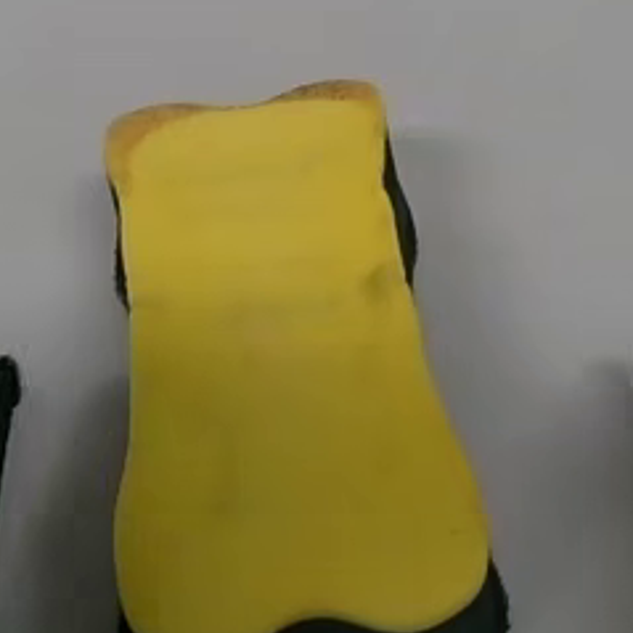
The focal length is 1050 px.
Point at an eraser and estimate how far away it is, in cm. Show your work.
Position in the image: (287, 395)
Opposite edges: (127, 426), (435, 386)
Size in pixels = sqrt((435 - 127)^2 + (426 - 386)^2) = 311 px
Real size: about 2.8 cm
Depth = focal length * real size / size in pixels = 1050 * 2.8 / 311 = 9.5 cm
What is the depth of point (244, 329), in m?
0.100
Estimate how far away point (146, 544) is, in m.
0.090
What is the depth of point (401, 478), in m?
0.091
